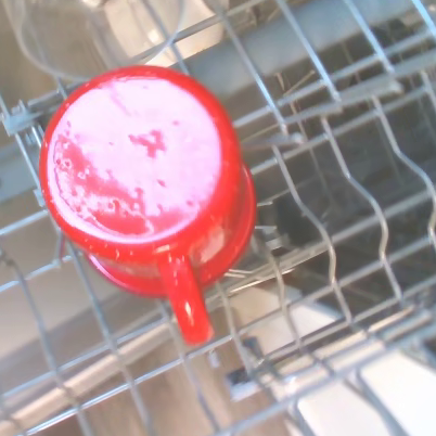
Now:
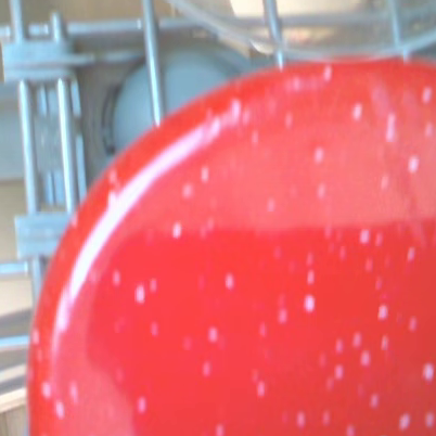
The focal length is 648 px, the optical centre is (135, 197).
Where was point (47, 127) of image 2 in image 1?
[33, 150]
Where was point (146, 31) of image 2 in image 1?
[62, 92]
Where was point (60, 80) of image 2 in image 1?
[32, 127]
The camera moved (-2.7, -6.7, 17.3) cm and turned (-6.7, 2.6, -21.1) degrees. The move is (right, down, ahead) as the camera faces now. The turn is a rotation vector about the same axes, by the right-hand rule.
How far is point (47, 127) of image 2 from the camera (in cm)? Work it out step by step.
Same point in image 1: (33, 150)
Lens distortion: small
With the camera's turn undone = (33, 150) rotated by (6.7, -2.6, 21.1) degrees = (40, 34)
Parallax in y = 34 - 127 = -93 px
Pixels from centre = 34 - 197 = -163 px
Depth = (focal length × move down - pixels from centre × move ahead) / parallax = (648 × (-6.7) - (-163) × 17.3) / (-93) = (-4341.6 - (-2819.9)) / (-93) = -1521.7 / (-93) = 16.4 cm
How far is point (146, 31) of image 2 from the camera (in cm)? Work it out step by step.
Same point in image 1: (62, 92)
Lens distortion: small
With the camera's turn undone = (62, 92) rotated by (6.7, -2.6, 21.1) degrees = (89, -12)
Parallax in x = 89 - 146 = -57 px
Pixels from centre = 89 - 135 = -46 px
Depth = (focal length × move right - pixels from centre × move ahead) / parallax = (648 × (-2.7) - (-46) × 17.3) / (-57) = (-1749.6 - (-795.8)) / (-57) = -953.8 / (-57) = 16.7 cm
